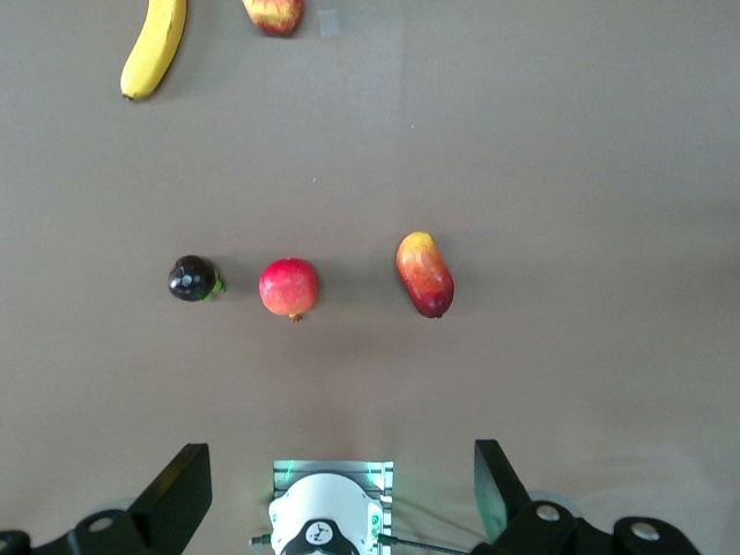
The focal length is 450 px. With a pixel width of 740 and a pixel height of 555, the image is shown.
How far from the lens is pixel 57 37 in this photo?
0.55 meters

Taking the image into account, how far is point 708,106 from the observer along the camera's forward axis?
58.5 centimetres

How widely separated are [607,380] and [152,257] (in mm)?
708

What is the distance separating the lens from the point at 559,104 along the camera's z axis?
0.58m

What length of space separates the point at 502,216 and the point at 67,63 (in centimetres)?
59.5

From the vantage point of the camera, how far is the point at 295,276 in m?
0.58

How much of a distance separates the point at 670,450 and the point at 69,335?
96.7 centimetres

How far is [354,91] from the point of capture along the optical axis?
0.57m

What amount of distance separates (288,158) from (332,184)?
6.6 centimetres

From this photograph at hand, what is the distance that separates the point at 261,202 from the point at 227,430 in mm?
367

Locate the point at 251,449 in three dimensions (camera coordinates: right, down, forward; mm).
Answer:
(-197, 269, 720)

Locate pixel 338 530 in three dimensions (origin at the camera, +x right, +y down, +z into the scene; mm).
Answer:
(-52, 366, 658)

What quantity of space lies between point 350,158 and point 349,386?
1.112ft

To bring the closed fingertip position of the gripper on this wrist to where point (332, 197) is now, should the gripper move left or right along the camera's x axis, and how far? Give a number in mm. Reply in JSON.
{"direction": "left", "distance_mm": 46}

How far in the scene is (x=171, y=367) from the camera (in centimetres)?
67.6

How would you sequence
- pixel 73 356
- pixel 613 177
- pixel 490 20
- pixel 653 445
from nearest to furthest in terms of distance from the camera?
pixel 490 20 → pixel 613 177 → pixel 73 356 → pixel 653 445

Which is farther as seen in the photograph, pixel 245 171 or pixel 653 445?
pixel 653 445

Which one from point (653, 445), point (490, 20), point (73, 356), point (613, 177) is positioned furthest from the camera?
point (653, 445)

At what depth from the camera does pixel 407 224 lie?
0.62 metres

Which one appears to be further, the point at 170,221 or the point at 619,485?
the point at 619,485

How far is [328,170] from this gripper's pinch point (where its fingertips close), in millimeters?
487

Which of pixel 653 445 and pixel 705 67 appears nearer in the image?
pixel 705 67

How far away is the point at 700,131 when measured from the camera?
0.59 meters

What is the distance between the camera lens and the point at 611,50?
56.4 cm

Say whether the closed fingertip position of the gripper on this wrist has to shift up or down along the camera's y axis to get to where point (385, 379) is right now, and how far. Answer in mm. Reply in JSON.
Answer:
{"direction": "down", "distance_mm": 87}

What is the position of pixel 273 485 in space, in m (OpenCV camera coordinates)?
(-0.166, 0.336, 0.740)

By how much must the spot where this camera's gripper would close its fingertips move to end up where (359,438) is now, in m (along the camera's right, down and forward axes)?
(-0.013, 0.189, 0.554)
